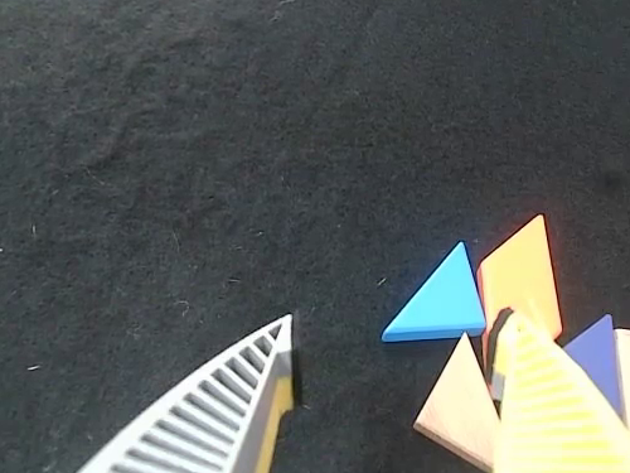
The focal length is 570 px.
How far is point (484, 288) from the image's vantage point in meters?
0.19

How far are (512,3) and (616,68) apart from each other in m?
0.06

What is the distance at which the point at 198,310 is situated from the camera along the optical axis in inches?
7.57

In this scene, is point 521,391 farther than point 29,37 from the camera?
No

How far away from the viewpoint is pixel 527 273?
0.646ft

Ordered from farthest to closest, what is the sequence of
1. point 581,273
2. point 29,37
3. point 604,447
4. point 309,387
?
point 29,37 > point 581,273 > point 309,387 > point 604,447

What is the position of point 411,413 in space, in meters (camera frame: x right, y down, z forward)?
(0.030, 0.055, 0.179)

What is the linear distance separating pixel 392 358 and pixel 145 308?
83 mm

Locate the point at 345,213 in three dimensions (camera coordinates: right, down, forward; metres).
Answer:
(0.012, -0.009, 0.216)

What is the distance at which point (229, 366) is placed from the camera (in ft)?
0.38

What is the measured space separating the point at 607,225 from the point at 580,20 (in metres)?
0.12

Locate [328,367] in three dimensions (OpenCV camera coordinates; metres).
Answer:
(0.004, 0.042, 0.185)

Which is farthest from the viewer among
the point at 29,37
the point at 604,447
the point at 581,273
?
the point at 29,37

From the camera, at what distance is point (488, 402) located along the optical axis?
0.572ft

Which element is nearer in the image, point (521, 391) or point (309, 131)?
point (521, 391)

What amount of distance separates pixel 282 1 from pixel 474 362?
7.59 inches

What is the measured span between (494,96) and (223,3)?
13.4 centimetres

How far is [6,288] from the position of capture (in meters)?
0.19

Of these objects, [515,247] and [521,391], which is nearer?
[521,391]

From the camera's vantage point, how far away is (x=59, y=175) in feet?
0.71

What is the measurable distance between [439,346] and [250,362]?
0.09 m

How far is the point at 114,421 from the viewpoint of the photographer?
0.567 feet

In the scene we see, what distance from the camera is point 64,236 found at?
0.20m
